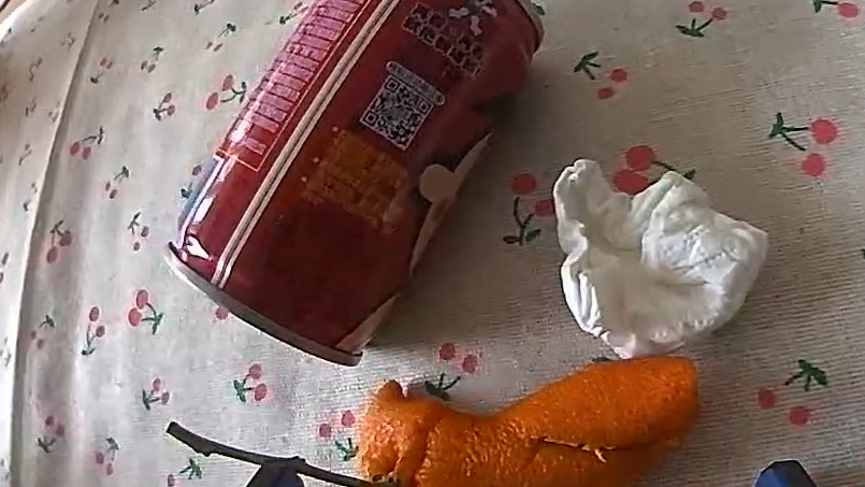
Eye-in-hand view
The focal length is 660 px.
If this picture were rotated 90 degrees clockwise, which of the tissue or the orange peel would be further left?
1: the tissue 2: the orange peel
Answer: 2: the orange peel
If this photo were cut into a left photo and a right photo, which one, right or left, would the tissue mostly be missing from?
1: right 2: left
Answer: 2: left
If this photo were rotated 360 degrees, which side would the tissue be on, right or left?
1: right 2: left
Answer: 1: right
